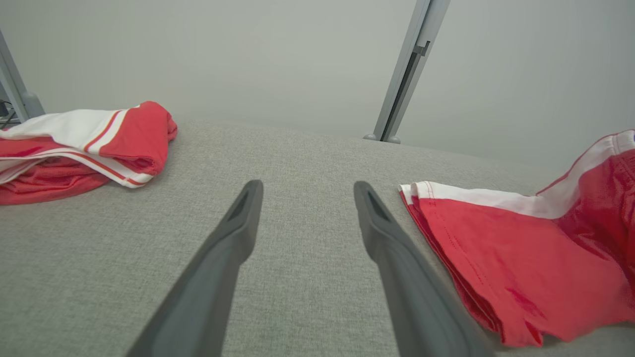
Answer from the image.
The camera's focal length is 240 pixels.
| 3D distance between the spot at 91,173 and the spot at 356,236 | 25.3 centimetres |
| 3D distance between the spot at 407,120 and the spot at 87,40 | 83.0 centimetres |
| 3D distance between the spot at 342,194 and the spot at 176,177 | 17.4 centimetres |
| the spot at 535,72 distance from lens | 60.6 centimetres |
| distance from camera to the spot at 87,40 | 54.5 centimetres |
| depth at the spot at 356,236 | 22.0 centimetres |
| the spot at 176,177 depth | 25.0 centimetres |
| farther item, the spot at 407,120 vs the spot at 91,173 | the spot at 407,120 |
